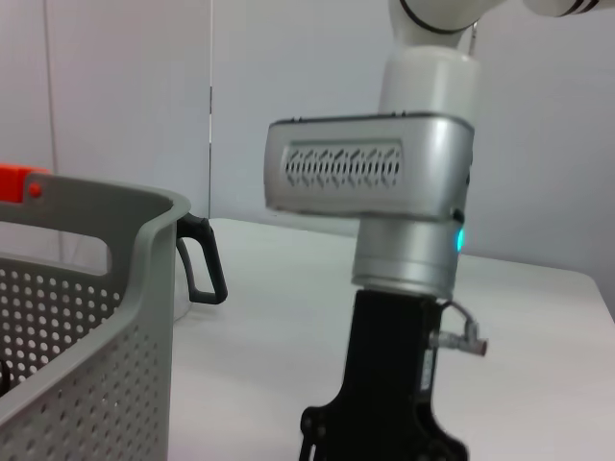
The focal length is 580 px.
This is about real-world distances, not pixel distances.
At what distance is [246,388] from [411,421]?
244 millimetres

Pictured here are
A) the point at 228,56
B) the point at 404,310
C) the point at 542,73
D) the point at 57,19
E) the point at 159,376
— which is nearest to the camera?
the point at 404,310

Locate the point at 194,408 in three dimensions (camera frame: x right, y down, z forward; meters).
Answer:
(-0.085, 0.139, 0.470)

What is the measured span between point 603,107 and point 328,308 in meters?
0.472

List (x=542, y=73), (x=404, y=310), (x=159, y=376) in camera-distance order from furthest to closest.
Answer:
(x=542, y=73) → (x=159, y=376) → (x=404, y=310)

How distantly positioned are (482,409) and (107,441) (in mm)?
329

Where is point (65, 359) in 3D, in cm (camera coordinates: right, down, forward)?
(-9.4, 5.0, 23.5)

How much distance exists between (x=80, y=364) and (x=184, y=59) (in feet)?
2.249

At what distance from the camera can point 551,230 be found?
33.68 inches

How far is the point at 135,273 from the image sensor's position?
0.283 meters

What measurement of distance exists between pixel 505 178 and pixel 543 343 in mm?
305

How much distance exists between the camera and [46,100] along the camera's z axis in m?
0.581

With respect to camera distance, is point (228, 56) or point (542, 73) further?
point (228, 56)

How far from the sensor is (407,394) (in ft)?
0.931

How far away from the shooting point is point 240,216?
982mm

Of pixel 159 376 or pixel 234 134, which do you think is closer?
pixel 159 376

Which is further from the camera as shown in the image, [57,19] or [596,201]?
[596,201]

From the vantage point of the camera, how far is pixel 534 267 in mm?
848

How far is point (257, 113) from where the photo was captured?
922 millimetres

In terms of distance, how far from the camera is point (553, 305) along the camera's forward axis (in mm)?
719

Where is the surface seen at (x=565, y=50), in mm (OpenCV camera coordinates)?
(351, -245, 786)

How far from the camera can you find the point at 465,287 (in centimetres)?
75.6

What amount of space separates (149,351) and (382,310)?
0.128 meters
